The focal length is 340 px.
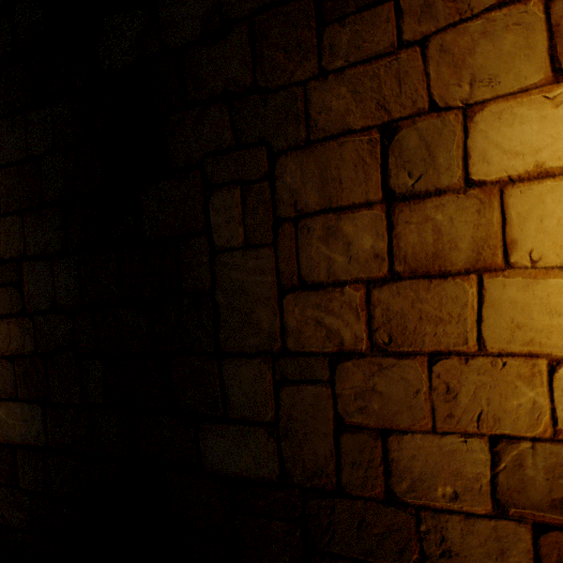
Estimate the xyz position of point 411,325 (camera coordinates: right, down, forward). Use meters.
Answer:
(0.56, 0.20, 1.48)

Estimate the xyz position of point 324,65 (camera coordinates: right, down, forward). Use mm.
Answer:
(200, -987, 1629)

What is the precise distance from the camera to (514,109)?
4.46 feet

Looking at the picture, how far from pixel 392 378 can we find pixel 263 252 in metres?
0.85

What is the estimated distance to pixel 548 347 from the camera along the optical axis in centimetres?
131

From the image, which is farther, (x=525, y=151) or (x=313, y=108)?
(x=313, y=108)

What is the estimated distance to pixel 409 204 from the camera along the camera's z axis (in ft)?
4.88

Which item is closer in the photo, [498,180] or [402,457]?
[498,180]

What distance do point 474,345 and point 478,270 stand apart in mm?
305

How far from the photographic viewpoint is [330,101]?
1617 mm

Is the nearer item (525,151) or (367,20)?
(525,151)

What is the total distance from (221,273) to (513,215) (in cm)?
132

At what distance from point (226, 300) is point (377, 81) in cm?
123

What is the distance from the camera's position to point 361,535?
1.56 m

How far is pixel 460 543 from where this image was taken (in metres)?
1.42

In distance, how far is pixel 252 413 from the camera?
1758mm

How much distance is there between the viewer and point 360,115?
5.13 feet

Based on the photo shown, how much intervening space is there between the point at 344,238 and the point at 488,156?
637 millimetres

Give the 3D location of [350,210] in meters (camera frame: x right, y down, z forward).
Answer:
(0.31, -0.32, 1.58)

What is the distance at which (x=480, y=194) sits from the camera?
140 cm

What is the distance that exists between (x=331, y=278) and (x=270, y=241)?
0.37 meters
